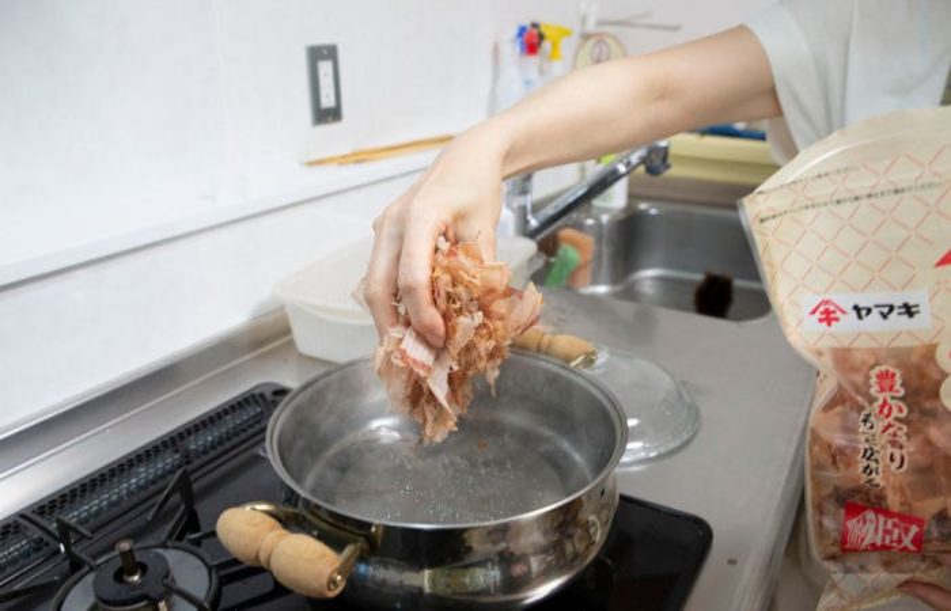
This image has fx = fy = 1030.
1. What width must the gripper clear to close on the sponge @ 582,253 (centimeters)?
6.2 cm
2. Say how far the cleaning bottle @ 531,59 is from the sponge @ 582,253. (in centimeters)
35.9 cm
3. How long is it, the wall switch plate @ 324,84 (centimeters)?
11.2 cm
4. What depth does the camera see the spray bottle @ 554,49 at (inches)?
73.3 in
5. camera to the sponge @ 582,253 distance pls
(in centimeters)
188.2 cm
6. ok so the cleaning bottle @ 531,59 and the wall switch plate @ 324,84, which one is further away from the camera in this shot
the cleaning bottle
